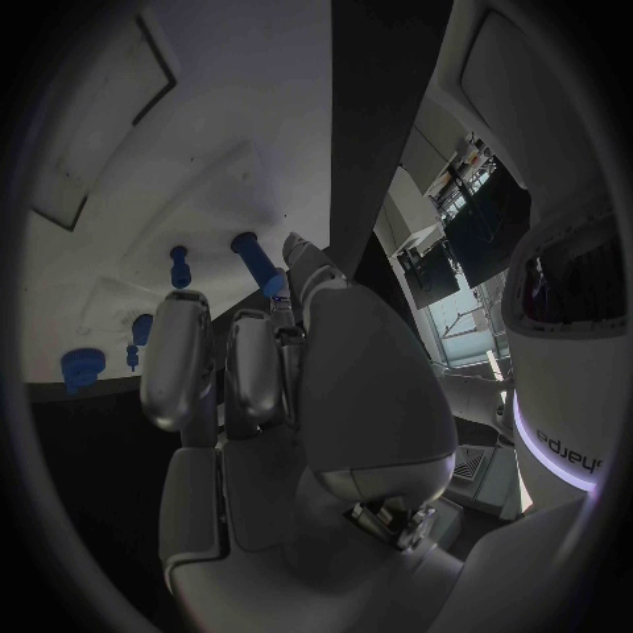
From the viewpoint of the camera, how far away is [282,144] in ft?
0.275

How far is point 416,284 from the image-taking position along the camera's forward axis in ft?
5.104

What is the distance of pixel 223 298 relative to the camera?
0.639 ft

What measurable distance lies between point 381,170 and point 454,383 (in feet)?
1.539

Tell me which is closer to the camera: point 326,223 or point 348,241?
point 326,223

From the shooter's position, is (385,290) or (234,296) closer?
(234,296)

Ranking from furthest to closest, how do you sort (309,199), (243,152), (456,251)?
(456,251), (309,199), (243,152)

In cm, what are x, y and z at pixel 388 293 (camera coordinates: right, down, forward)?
(61.7, -14.5, 137.0)

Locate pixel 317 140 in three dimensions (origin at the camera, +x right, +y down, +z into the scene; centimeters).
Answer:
(0.3, -8.9, 9.2)

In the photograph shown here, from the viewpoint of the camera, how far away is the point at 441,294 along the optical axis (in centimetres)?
129.0

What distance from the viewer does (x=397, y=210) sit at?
4.050 ft

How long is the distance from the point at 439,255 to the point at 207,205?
163.5 centimetres

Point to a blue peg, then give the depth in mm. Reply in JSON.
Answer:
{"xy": [259, 263], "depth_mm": 120}

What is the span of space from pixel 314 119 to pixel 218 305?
0.190 m

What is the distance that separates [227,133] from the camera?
2.47 inches

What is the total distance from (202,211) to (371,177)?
0.154 meters

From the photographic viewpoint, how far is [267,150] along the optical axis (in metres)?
0.082

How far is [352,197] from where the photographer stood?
0.553ft
